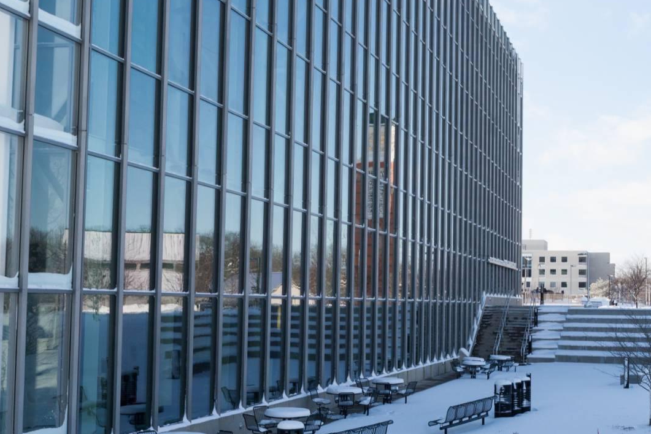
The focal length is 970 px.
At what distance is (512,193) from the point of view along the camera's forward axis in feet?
211

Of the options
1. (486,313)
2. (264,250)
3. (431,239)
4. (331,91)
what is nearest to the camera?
(264,250)

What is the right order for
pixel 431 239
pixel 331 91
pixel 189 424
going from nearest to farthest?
pixel 189 424 → pixel 331 91 → pixel 431 239

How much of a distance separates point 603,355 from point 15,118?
38221mm

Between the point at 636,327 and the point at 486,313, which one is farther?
the point at 486,313

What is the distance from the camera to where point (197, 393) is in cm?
2163

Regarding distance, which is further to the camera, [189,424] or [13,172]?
[189,424]

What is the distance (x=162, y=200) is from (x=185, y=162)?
139 cm

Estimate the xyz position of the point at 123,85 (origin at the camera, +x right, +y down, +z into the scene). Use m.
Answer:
(-3.79, -2.49, 18.77)

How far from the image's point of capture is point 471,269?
51.9 metres

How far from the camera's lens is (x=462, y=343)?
4971 centimetres

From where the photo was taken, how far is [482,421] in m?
25.3

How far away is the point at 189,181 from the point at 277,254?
5677 millimetres

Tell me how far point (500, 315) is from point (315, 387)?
29.8m

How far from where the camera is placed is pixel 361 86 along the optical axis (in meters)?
33.3

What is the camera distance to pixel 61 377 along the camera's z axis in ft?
55.2

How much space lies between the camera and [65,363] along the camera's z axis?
667 inches

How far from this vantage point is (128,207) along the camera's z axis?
19.1 meters

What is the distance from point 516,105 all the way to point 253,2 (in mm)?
43455

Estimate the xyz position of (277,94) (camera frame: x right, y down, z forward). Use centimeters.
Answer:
(-126, -327, 2613)

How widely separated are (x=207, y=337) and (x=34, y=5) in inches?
353

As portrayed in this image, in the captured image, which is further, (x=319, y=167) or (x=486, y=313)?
(x=486, y=313)

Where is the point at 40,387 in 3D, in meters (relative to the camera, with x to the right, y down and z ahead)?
(-4.56, 2.73, 16.27)
